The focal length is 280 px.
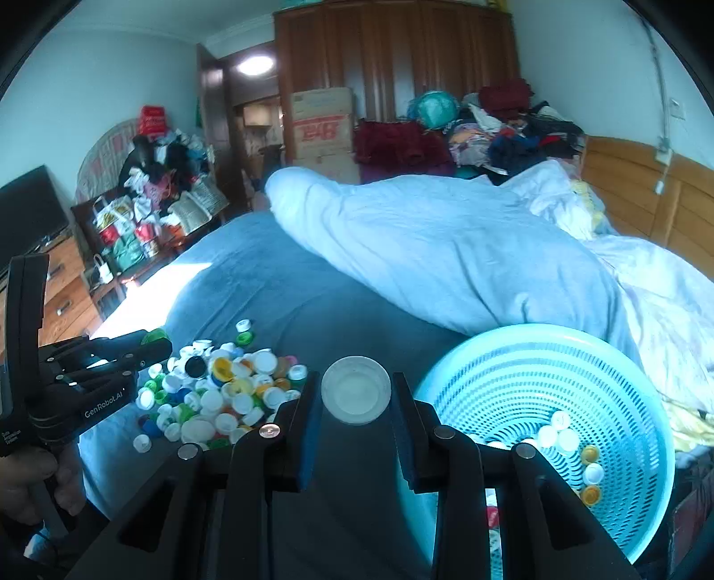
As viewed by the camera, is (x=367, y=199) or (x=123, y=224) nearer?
(x=367, y=199)

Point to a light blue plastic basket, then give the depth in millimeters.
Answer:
(575, 357), 291 millimeters

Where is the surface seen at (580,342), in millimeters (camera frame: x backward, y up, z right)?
(-284, -47, 321)

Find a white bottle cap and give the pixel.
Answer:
(355, 394)

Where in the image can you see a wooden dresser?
(58,285)

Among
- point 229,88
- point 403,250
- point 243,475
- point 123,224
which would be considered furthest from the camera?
point 229,88

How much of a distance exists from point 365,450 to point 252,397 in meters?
0.175

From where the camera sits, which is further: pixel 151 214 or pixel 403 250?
pixel 151 214

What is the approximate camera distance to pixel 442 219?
0.894m

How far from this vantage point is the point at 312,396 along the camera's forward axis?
0.320 ft

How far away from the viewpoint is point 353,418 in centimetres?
10.3

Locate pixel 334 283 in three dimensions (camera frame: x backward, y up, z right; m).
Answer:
(-0.700, 0.067, -0.045)

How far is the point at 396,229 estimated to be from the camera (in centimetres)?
81.5

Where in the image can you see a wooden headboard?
(646, 209)

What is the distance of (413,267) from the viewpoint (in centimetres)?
64.1

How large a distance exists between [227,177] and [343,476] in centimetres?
268.3

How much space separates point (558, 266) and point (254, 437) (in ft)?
2.014

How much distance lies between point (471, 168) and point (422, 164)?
323mm

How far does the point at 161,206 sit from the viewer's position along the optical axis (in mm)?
1445

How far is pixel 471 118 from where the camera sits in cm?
133.1

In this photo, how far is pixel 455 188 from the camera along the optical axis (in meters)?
1.043
